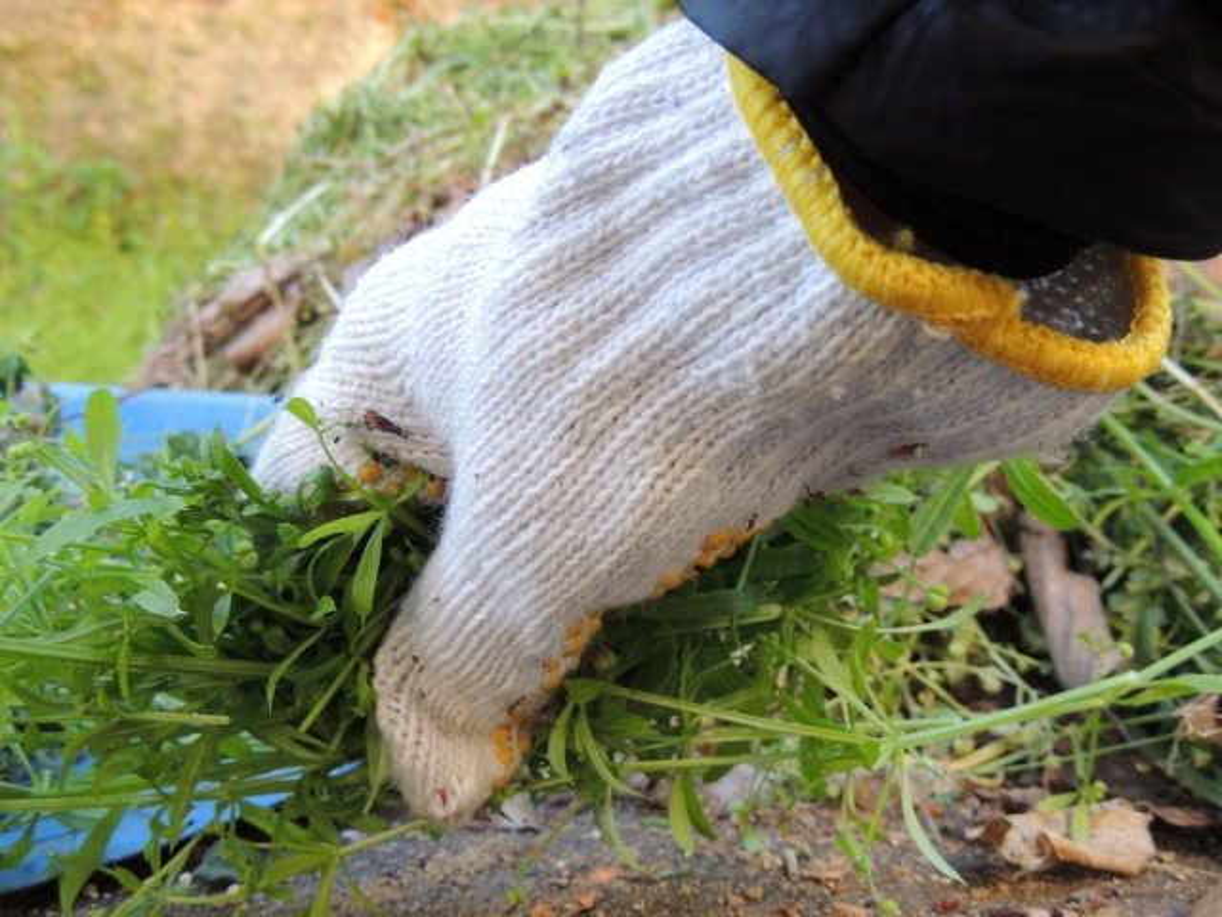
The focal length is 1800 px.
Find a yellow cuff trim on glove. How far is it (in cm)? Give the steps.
Position in the image: (938, 281)
Edge pixels: (732, 86), (1137, 381)
Span in pixels = sqrt((1137 - 732)^2 + (381 - 86)^2) = 501 px
Real span ≈ 9.8 cm
Distance from the camera = focal length * real span / span in pixels = 1800 * 9.8 / 501 = 35.2 cm
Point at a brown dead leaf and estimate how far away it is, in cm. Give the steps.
Position in the image: (1058, 849)
Edge pixels: (980, 837), (1152, 841)
Span in pixels = sqrt((1152 - 980)^2 + (841 - 837)^2) = 172 px
Real span ≈ 4.9 cm
Distance from the camera = focal length * real span / span in pixels = 1800 * 4.9 / 172 = 51.3 cm
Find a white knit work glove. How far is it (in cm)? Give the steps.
Position in the image: (621, 398)
Edge pixels: (377, 658), (804, 237)
Span in pixels = sqrt((804 - 377)^2 + (658 - 237)^2) = 600 px
Real span ≈ 13.3 cm
Distance from the camera = focal length * real span / span in pixels = 1800 * 13.3 / 600 = 39.9 cm
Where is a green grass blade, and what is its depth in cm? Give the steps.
Position in the image: (919, 826)
Edge pixels: (896, 757), (957, 881)
Span in pixels = sqrt((957 - 896)^2 + (881 - 757)^2) = 138 px
Real span ≈ 3.4 cm
Distance from the camera = focal length * real span / span in pixels = 1800 * 3.4 / 138 = 44.3 cm
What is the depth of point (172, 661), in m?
0.428
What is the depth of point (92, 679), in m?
0.425
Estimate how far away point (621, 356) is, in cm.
39.4
